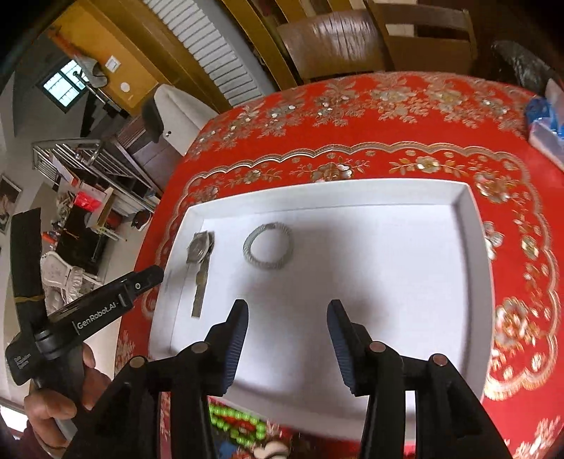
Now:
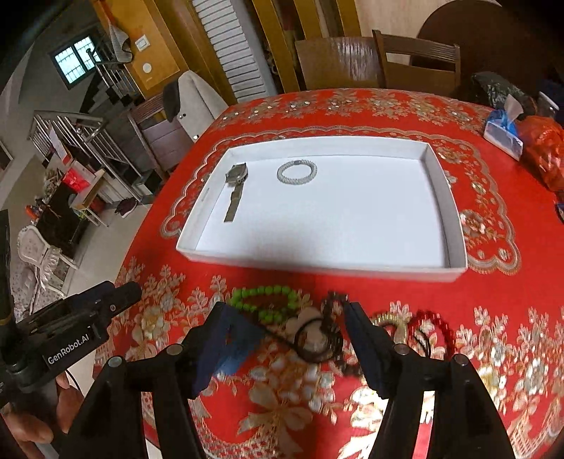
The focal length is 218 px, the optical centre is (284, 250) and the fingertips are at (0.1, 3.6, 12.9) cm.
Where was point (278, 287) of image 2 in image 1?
[247, 414]
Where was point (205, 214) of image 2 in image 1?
[173, 302]
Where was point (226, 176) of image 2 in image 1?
[187, 251]
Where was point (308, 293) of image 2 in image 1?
[278, 423]
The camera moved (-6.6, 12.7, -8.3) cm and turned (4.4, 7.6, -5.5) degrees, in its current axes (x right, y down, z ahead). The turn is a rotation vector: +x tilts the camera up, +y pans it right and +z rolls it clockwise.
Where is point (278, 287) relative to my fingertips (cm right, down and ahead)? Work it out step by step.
In image 1: (247, 414)
Lens distortion: too large to triangulate
Depth ≈ 22.8 cm
Right of the camera = (x - centre x) · depth / focal length = (278 - 284) · 22.8 / 218 = -0.6 cm
Down from the camera = (y - centre y) · depth / focal length = (287 - 250) · 22.8 / 218 = 3.9 cm
From the fingertips = (right, down, depth) - fingertips = (-0.6, 3.9, 22.8) - (0.1, 3.6, 12.9) = (-0.7, 0.3, 9.9) cm
Between the fingers? no
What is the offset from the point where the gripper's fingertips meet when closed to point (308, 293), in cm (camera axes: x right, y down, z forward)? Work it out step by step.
In image 1: (278, 423)
Lens distortion: too large to triangulate
Depth ≈ 22.3 cm
Right of the camera = (x - centre x) · depth / focal length = (308 - 284) · 22.3 / 218 = 2.5 cm
Down from the camera = (y - centre y) · depth / focal length = (293 - 250) · 22.3 / 218 = 4.4 cm
From the fingertips = (right, down, depth) - fingertips = (2.5, 4.4, 22.3) - (0.1, 3.6, 12.9) = (2.4, 0.8, 9.4) cm
Between the fingers? no
